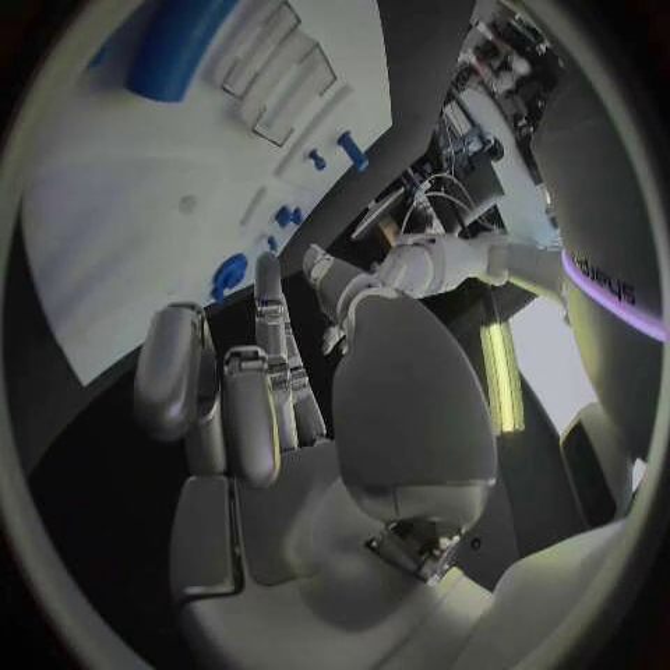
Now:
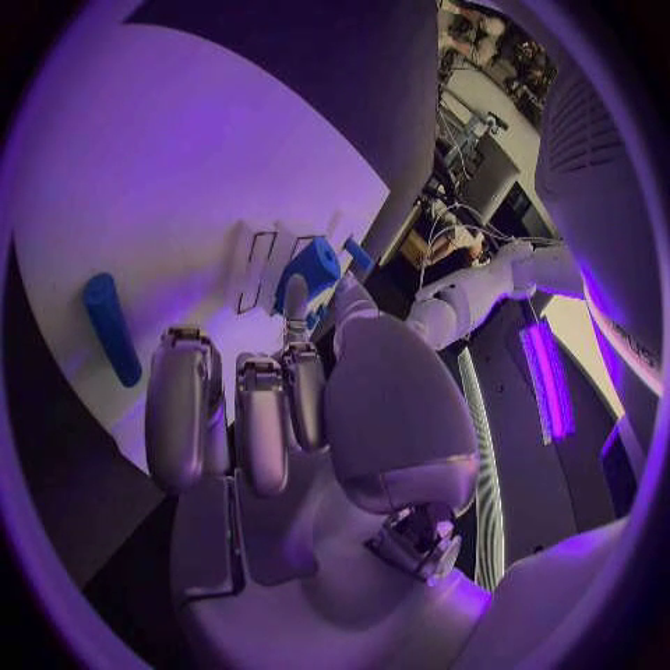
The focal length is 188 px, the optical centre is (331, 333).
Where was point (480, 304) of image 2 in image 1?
[455, 271]
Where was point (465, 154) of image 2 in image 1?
[457, 160]
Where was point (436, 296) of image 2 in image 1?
[417, 244]
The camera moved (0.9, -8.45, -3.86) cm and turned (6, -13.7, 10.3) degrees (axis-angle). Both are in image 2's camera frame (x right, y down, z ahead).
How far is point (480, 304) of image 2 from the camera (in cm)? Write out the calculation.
Match in image 1: (455, 271)
Lens distortion: too large to triangulate
Depth by eye ≈ 33.1 cm
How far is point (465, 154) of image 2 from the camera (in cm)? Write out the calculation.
Match in image 1: (457, 160)
Lens distortion: too large to triangulate
Depth by eye ≈ 91.1 cm
